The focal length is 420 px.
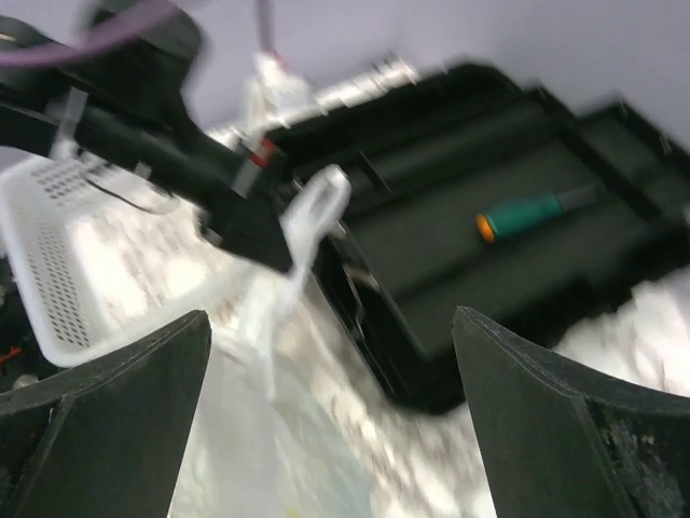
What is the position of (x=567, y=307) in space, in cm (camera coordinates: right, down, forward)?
(22.6, 4.7, 43.2)

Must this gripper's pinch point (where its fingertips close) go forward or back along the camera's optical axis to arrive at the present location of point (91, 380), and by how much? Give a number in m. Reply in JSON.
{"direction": "back", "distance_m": 0.064}

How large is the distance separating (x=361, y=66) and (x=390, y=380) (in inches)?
28.23

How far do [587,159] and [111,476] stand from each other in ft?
1.67

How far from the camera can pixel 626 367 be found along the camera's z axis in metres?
0.52

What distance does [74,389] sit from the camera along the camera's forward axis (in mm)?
80

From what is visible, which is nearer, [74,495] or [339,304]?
[74,495]

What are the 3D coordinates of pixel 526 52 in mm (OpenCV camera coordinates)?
(265, -309, 621)

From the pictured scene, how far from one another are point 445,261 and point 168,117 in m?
0.26

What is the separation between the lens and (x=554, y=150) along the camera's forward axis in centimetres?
47.5

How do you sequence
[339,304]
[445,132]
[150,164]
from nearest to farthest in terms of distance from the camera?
1. [150,164]
2. [339,304]
3. [445,132]

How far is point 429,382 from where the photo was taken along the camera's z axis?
0.43 m

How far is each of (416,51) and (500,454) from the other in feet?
2.90

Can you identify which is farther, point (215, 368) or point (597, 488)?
point (215, 368)

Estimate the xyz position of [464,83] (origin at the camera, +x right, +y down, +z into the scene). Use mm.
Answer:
(190, -290, 687)

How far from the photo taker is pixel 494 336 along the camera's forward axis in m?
0.11

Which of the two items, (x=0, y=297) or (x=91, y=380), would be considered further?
(x=0, y=297)

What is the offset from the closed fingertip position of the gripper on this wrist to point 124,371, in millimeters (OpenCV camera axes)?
(-42, 4, -58)

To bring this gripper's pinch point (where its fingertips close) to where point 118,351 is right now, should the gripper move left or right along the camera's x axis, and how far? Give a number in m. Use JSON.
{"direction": "left", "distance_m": 0.051}

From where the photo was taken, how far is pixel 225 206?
0.34m

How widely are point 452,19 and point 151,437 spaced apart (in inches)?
31.69

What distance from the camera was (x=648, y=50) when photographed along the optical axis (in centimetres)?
47.4

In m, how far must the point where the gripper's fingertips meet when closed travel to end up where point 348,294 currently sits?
0.32

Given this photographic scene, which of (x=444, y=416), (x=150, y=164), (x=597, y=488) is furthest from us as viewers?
(x=444, y=416)

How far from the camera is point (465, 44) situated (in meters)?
0.72

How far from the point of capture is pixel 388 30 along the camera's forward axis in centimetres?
86.8

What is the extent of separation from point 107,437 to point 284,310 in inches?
12.40
